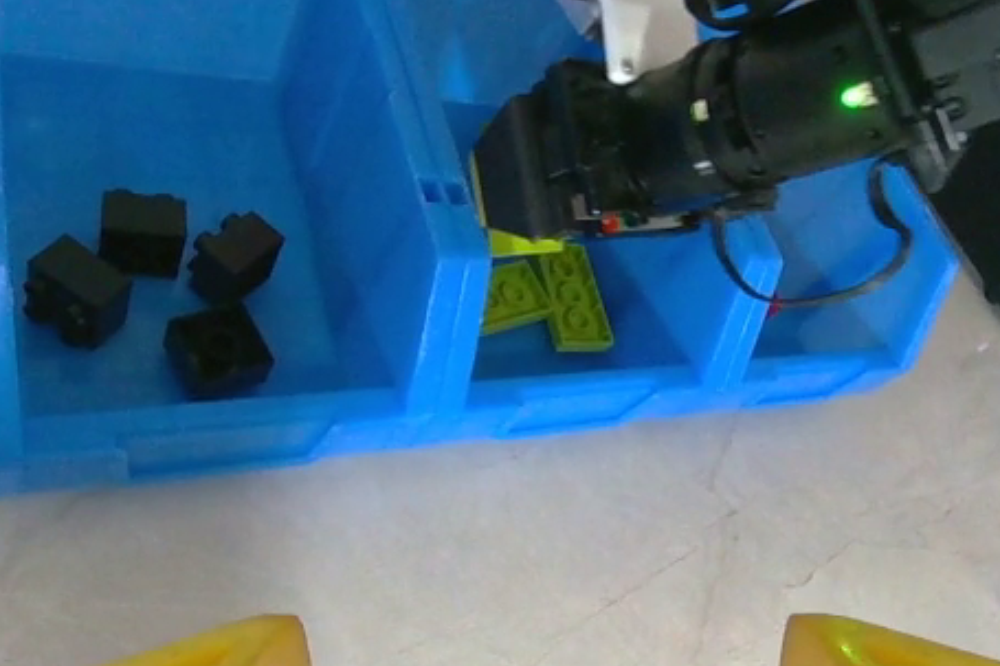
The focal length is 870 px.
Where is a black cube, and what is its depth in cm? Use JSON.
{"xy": [141, 225], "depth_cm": 34.4}
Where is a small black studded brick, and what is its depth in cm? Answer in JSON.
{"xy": [78, 291], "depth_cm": 31.8}
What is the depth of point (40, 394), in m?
0.325
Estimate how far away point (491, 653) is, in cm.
35.7
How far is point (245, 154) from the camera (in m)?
0.424
